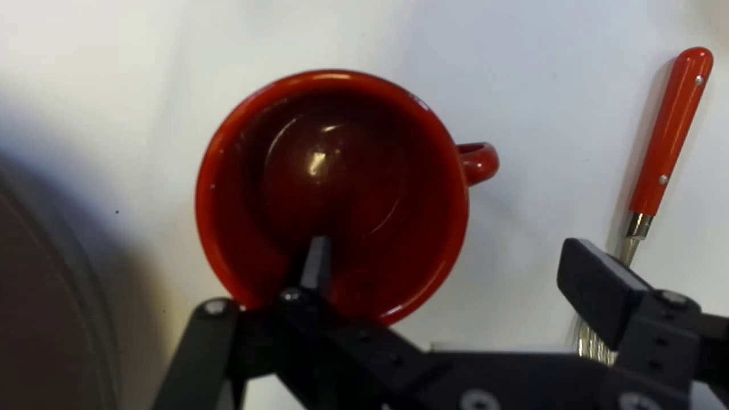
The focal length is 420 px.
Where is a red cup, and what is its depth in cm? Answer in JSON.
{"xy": [335, 163], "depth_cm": 20.4}
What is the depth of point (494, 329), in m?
0.24
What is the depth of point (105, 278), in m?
0.23
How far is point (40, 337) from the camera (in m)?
0.23
